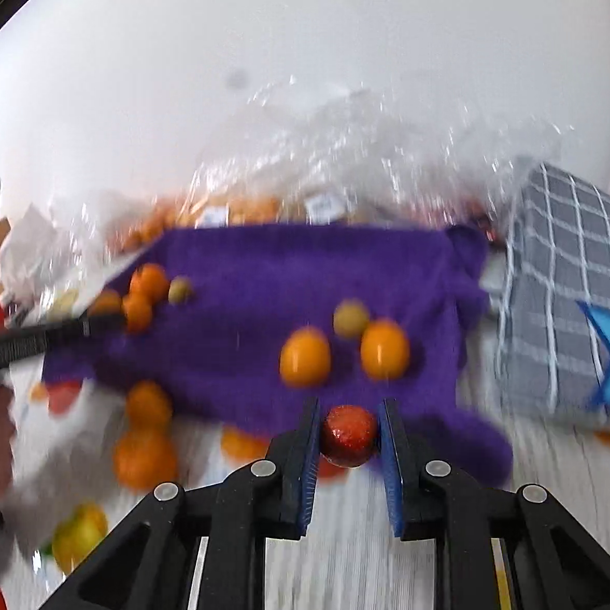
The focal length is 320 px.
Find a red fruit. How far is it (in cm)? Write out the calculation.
Position in the image: (348, 430)
Opposite edges: (320, 431), (375, 441)
Size in the image = √((375 - 320)² + (441 - 431)²) = 56 px
Real size ≈ 1.9 cm
Depth = focal length · real size / size in the image = 320 · 1.9 / 56 = 10.9 cm
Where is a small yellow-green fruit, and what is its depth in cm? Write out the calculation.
Position in the image: (351, 318)
Opposite edges: (351, 299), (351, 339)
Size in the image = 339 - 299 = 40 px
Real size ≈ 2.8 cm
Depth = focal length · real size / size in the image = 320 · 2.8 / 40 = 22.4 cm
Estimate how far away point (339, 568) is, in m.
0.12
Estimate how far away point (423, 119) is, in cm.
27.3
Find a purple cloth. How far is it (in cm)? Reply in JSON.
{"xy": [261, 283], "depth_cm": 29.3}
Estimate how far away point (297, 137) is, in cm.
36.9
